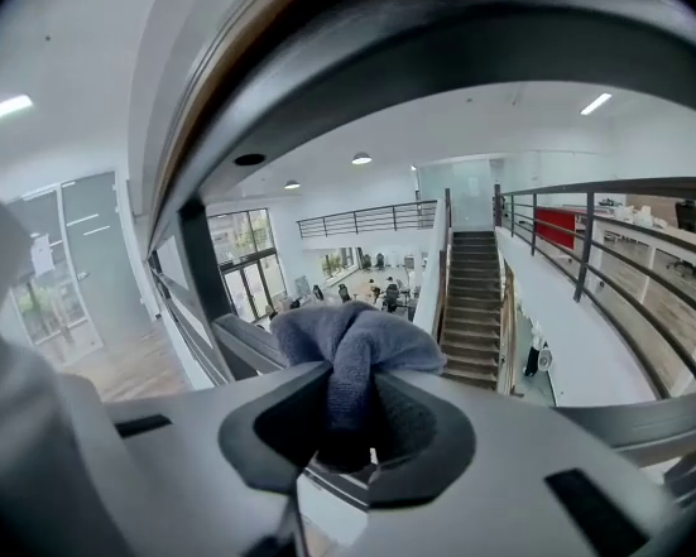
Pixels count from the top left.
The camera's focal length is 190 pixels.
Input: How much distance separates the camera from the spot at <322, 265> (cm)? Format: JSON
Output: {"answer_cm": 1010.8}
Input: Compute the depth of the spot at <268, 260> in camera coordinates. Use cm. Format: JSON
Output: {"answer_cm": 777.5}
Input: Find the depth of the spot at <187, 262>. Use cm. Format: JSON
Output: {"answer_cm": 21.1}
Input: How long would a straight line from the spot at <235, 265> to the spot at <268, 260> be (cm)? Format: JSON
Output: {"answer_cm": 147.2}
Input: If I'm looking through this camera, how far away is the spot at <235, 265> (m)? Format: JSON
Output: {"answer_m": 6.620}
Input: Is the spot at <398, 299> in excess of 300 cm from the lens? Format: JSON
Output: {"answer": true}
